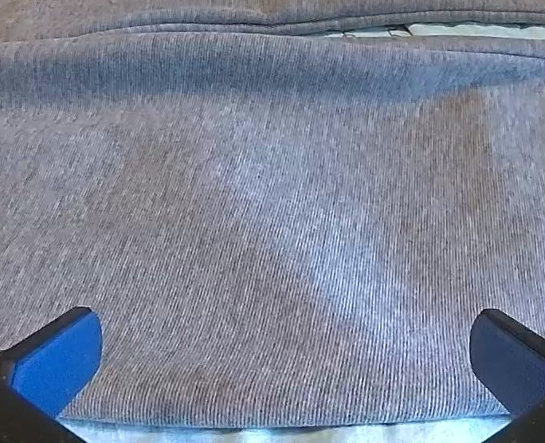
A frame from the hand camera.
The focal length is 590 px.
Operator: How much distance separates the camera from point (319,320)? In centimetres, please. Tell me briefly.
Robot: The distance from the camera to point (319,320) is 23.9 cm.
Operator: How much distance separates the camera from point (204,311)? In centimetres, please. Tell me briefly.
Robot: The distance from the camera to point (204,311) is 24.4 cm.
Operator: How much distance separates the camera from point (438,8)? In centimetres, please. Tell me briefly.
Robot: The distance from the camera to point (438,8) is 35.5 cm.
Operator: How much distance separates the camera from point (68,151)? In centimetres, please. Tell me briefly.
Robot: The distance from the camera to point (68,151) is 30.1 cm.
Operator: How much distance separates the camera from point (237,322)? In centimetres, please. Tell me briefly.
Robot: The distance from the camera to point (237,322) is 24.1 cm.
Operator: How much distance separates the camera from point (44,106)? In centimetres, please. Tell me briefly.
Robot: The distance from the camera to point (44,106) is 32.1 cm.
